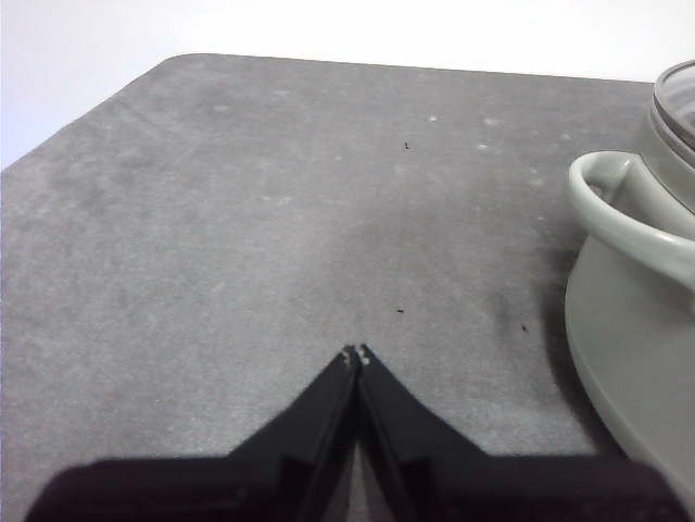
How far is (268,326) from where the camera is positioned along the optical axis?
283mm

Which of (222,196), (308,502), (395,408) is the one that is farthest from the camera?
(222,196)

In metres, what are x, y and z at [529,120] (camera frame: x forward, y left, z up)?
(0.558, -0.195, 0.160)

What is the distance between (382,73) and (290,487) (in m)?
0.682

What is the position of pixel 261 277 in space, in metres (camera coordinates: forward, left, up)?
(0.318, 0.061, -0.010)

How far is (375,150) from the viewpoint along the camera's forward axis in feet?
1.577

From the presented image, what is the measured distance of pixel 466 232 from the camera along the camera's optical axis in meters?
0.370

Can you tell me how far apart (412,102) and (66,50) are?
526 millimetres

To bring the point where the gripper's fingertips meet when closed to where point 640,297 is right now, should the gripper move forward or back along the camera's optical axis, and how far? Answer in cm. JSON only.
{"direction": "forward", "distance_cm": 5.4}

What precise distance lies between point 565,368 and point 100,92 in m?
0.775

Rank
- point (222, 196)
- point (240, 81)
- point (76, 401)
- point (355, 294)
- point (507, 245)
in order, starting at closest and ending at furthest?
1. point (76, 401)
2. point (355, 294)
3. point (507, 245)
4. point (222, 196)
5. point (240, 81)

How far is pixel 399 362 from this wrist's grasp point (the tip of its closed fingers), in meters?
0.139

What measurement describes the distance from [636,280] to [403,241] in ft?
0.607

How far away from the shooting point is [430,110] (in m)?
0.572

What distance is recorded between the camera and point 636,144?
20.6cm

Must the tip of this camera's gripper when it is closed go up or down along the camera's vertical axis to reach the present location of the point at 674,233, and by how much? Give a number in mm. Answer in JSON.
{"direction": "up", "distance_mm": 36}

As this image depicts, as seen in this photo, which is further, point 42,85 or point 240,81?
point 42,85

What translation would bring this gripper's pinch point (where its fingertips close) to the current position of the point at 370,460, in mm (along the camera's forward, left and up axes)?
(-30, -3, -14)

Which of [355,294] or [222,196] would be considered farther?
[222,196]

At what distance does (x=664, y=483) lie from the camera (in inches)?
2.14

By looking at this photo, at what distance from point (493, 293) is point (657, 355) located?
13.6cm

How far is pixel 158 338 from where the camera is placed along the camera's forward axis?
0.272 metres

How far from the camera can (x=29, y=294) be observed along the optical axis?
0.972ft

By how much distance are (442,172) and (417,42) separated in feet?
1.081

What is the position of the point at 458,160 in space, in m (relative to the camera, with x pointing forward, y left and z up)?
(0.470, -0.098, 0.096)

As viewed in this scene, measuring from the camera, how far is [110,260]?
0.326 m
